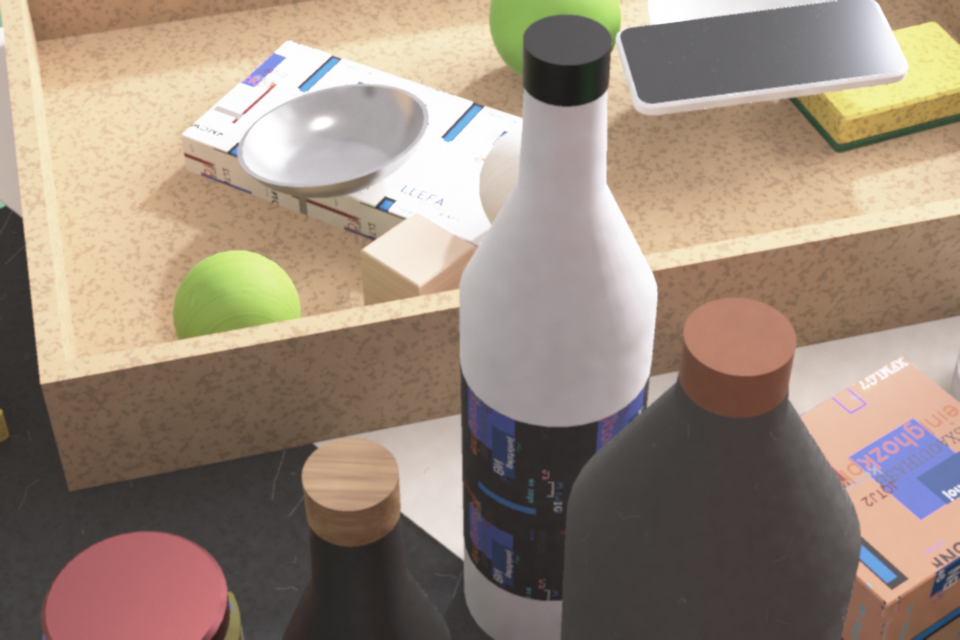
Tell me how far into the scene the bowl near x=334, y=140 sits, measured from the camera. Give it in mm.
Roughly 959 mm.
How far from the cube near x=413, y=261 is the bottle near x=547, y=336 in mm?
About 263 mm, straight-line.
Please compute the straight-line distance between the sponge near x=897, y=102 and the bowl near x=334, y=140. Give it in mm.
332 mm or so.
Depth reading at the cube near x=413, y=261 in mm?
867 mm, roughly.
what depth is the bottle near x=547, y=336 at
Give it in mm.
About 614 mm from the camera.
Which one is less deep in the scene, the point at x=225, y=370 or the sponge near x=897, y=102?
The nearer one is the point at x=225, y=370.
